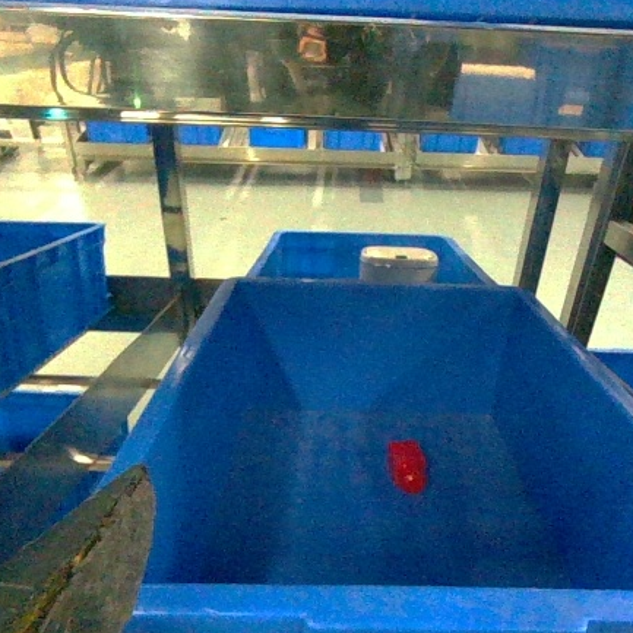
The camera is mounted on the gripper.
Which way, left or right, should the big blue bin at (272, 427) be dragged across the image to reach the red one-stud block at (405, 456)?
right
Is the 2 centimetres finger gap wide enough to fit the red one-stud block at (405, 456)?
no
